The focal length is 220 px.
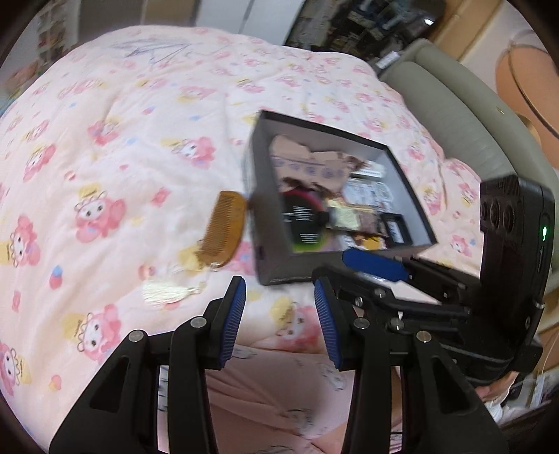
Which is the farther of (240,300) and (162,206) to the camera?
(162,206)

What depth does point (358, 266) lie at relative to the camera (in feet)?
0.56

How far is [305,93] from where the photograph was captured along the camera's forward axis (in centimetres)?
58.2

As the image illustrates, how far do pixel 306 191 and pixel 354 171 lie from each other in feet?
0.44

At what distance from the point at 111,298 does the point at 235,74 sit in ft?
2.11

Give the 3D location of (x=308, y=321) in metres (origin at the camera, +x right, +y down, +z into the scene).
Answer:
(0.039, 0.119, 0.252)

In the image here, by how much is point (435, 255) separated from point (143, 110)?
72.9 cm

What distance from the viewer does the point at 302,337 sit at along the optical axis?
0.24 metres

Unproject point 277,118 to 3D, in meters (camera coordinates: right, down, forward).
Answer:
(0.000, -0.174, 0.310)

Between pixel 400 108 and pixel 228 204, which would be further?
pixel 400 108

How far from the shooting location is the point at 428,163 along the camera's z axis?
0.56 metres

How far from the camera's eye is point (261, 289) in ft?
0.87

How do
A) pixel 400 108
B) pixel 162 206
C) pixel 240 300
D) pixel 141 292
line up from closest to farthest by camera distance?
pixel 240 300 → pixel 141 292 → pixel 162 206 → pixel 400 108

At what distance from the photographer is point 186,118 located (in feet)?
1.19

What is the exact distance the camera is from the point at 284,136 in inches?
13.52

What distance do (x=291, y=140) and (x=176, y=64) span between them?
51.1 centimetres

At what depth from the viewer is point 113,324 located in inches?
6.95

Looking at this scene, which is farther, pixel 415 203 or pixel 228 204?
pixel 415 203

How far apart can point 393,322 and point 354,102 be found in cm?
84.0

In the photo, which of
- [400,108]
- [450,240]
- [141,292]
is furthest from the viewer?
[400,108]

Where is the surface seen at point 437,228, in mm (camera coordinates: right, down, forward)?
(432, 0, 466)

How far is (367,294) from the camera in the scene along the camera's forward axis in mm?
110

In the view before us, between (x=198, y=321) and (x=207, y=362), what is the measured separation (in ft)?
0.06
